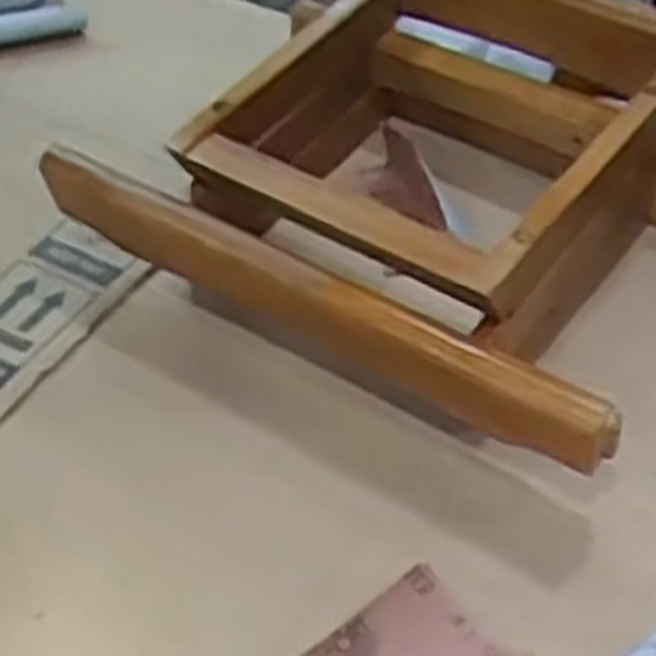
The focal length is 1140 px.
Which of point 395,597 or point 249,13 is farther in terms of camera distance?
point 249,13

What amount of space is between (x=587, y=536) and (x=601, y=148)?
26.6cm

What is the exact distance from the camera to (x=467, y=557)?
75.6 centimetres

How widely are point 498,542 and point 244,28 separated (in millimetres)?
621

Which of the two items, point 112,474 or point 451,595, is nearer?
point 451,595

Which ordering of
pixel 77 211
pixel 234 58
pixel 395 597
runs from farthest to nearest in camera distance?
pixel 234 58 > pixel 77 211 > pixel 395 597

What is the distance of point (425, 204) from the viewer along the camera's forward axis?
40.69 inches

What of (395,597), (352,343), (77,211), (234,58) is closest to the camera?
(395,597)

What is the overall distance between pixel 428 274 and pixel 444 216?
0.26m

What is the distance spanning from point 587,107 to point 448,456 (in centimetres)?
30.0

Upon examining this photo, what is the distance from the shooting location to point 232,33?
3.812ft

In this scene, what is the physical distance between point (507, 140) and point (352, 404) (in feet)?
0.94

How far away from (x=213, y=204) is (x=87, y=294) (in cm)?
14.9

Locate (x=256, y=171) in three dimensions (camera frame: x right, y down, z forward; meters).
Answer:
(-0.051, -0.113, 0.850)

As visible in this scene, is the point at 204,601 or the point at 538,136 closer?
the point at 204,601

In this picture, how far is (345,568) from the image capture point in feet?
2.52

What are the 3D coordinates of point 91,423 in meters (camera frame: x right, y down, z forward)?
(-0.180, 0.073, 0.878)

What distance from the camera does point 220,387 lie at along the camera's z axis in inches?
37.24

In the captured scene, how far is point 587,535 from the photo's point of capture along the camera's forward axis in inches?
29.98

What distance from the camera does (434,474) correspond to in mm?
819

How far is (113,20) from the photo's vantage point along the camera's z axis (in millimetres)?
1205

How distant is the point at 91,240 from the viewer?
3.280ft

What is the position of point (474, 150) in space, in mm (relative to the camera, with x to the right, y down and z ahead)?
(131, -157, 1035)
